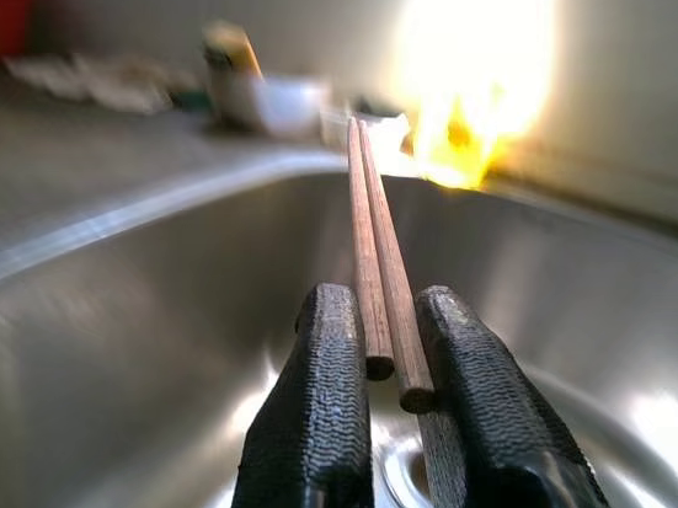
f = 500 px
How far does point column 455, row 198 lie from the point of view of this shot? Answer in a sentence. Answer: Relative to the camera, point column 455, row 198 sits at a depth of 458 millimetres.
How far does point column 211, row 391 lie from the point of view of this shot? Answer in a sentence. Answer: Relative to the camera, point column 211, row 391 sits at a depth of 402 millimetres.
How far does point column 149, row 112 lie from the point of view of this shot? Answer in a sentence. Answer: Relative to the camera, point column 149, row 112 sits at a depth of 516 millimetres.
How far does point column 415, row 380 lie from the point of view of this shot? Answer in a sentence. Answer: Relative to the camera, point column 415, row 380 sits at a depth of 78 millimetres.
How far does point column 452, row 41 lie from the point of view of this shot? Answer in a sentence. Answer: Relative to the camera, point column 452, row 41 sits at a depth of 483 millimetres.
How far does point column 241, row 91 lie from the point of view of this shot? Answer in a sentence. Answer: Relative to the camera, point column 241, row 91 sits at a depth of 473 millimetres.
